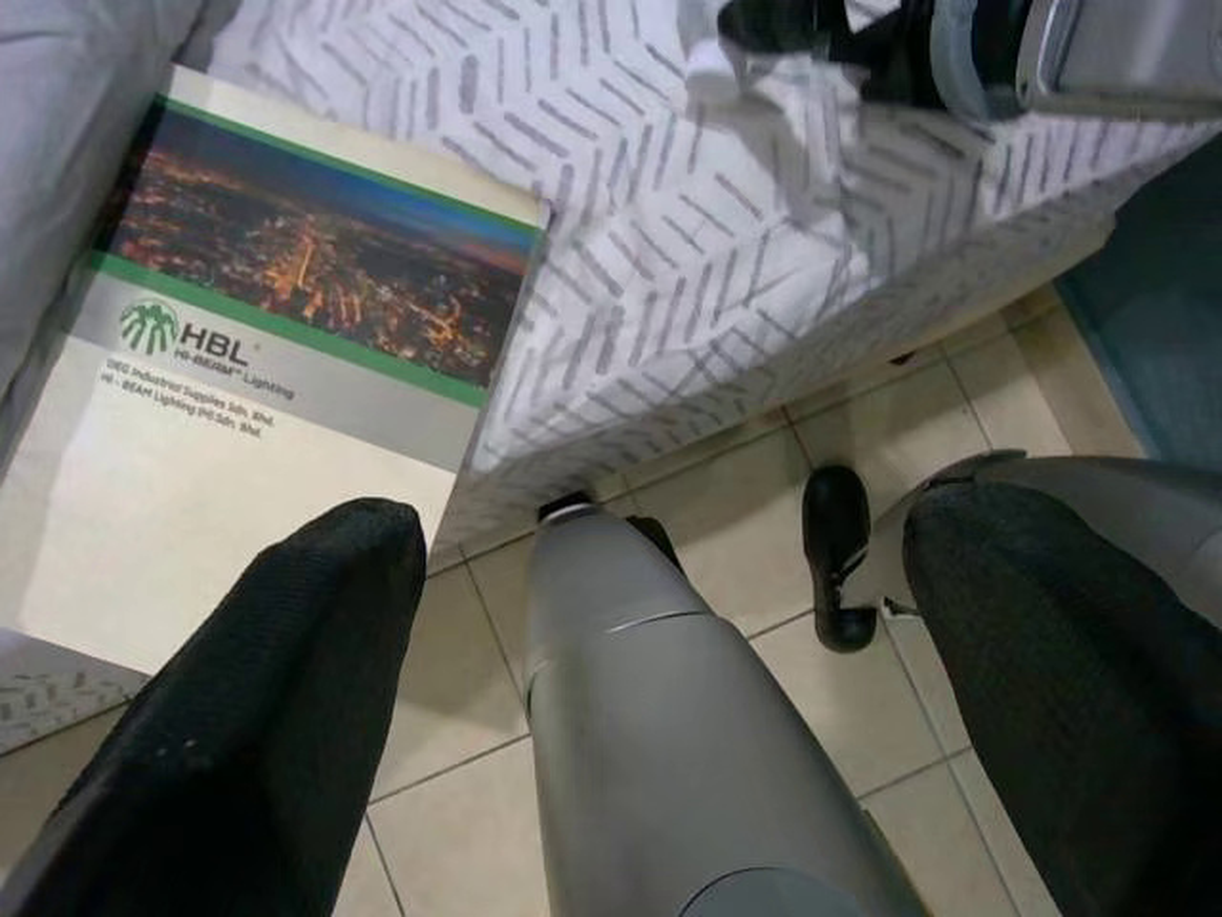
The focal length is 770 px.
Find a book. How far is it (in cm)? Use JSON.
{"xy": [298, 285], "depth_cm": 37.1}
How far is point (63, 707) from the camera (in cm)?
55.9
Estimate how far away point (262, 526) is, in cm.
37.4
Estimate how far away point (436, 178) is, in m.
0.372
